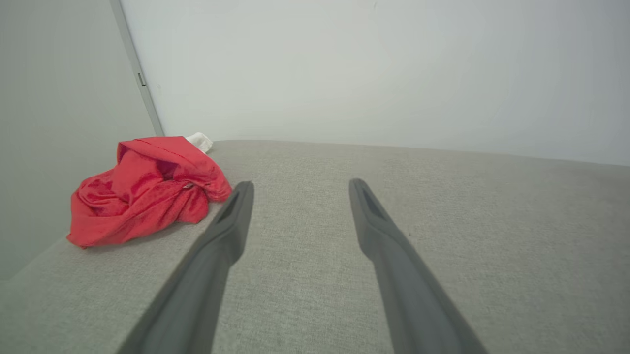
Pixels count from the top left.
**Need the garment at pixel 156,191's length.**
Based on the photo, the length of the garment at pixel 156,191 is estimated at 0.191 metres.

